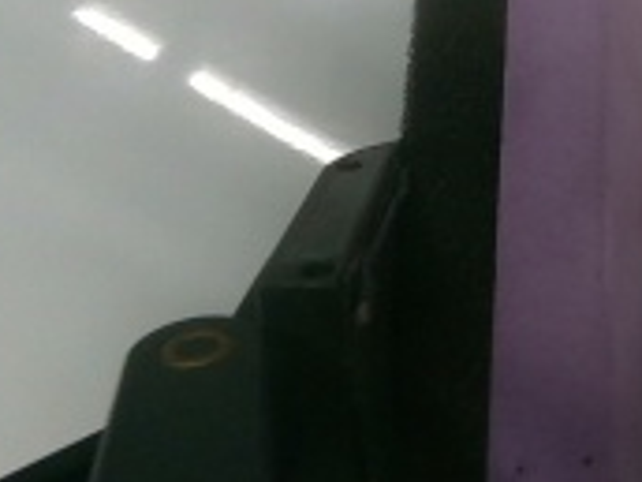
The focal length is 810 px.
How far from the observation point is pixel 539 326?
0.246 ft

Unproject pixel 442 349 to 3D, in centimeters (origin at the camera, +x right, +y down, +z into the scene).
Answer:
(1.2, 1.1, 8.1)

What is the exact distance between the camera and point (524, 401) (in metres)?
0.073

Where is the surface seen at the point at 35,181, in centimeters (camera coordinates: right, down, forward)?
(-4.5, -1.0, 14.2)

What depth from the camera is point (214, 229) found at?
0.138 metres

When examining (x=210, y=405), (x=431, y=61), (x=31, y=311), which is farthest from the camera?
(x=31, y=311)

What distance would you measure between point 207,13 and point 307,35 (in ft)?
0.061

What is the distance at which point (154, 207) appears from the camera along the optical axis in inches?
5.49

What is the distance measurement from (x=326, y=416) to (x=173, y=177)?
75 mm

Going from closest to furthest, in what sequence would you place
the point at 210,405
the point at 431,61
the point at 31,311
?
the point at 210,405, the point at 431,61, the point at 31,311

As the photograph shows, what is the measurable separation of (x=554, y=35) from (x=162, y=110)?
7.9 cm

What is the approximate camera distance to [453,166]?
0.089 meters

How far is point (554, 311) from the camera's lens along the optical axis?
0.246ft

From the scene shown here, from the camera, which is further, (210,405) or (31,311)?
(31,311)

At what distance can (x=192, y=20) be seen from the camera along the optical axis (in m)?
0.151

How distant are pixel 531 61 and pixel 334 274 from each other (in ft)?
0.116

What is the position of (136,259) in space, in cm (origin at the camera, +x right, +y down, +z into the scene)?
(-2.8, 0.3, 13.7)

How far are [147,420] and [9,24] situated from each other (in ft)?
0.362

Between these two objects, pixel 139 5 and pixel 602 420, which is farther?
pixel 139 5

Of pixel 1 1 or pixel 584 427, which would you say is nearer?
pixel 584 427

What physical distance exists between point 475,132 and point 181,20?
0.081 metres

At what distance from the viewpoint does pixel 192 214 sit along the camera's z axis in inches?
5.47

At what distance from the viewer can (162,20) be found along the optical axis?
152 mm
